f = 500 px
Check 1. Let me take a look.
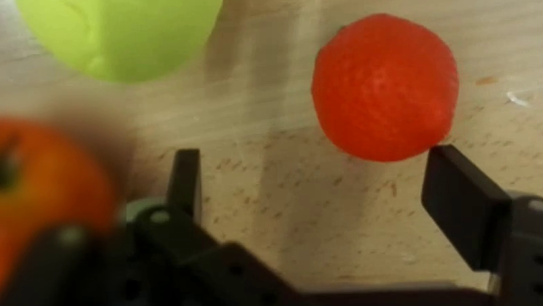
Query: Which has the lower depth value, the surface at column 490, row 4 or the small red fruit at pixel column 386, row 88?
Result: The small red fruit at pixel column 386, row 88 is closer to the camera.
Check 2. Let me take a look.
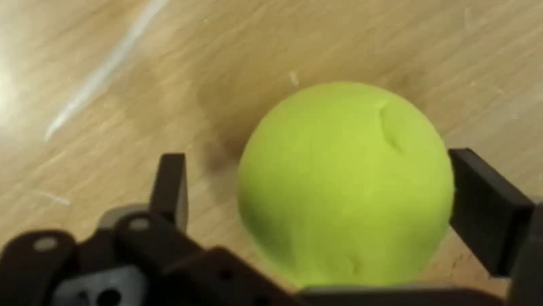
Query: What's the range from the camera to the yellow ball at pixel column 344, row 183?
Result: Depth: 0.126 metres.
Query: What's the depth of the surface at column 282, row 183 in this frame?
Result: Close to 0.131 metres.
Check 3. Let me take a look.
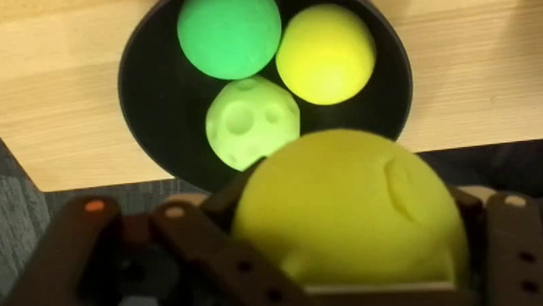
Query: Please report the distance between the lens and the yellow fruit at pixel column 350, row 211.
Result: I'd estimate 0.111 metres.
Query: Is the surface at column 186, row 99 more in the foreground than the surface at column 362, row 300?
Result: nope
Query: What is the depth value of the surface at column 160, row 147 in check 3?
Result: 0.319 metres from the camera.
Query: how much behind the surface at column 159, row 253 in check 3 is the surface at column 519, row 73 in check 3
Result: My estimate is 0.223 metres.
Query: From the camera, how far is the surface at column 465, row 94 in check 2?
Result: Estimated at 0.162 metres.
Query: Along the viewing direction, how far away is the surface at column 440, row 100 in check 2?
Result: It's 0.162 metres away.
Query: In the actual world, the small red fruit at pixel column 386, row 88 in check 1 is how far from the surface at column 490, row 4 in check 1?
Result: roughly 0.061 metres
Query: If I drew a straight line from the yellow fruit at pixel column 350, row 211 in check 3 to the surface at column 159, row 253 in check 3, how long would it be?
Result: It comes to 0.043 metres.
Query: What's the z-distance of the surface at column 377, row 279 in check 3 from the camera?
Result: I'd say 0.106 metres.
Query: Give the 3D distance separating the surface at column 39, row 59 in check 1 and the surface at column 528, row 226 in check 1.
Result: Roughly 0.173 metres in a straight line.
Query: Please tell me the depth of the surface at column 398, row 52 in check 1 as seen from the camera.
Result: Roughly 0.137 metres.
